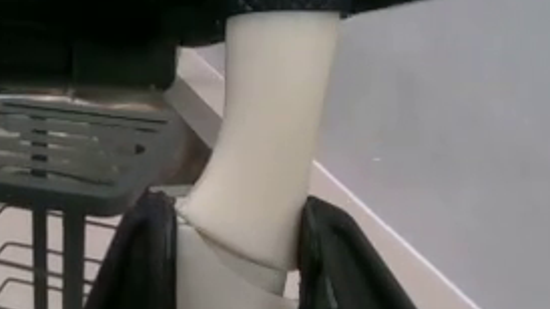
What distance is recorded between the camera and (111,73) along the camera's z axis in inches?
6.11

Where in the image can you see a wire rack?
(25, 253)

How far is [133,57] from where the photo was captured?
158mm

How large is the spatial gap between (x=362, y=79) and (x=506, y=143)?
22.3cm

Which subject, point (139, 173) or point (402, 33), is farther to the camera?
point (402, 33)

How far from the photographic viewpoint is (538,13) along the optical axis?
23.57 inches

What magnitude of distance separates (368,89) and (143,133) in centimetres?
48.0

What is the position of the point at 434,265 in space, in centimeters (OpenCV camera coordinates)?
(16.1, 11.6, 69.4)

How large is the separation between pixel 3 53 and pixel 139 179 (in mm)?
176

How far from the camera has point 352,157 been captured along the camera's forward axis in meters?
0.820

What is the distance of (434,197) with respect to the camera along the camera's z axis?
70.0cm

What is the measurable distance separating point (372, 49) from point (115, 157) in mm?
511

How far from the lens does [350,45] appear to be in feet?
2.695

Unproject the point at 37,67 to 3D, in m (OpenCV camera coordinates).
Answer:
(-0.054, -0.020, 0.146)

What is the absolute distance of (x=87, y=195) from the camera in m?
0.298

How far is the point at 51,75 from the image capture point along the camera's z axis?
5.79 inches
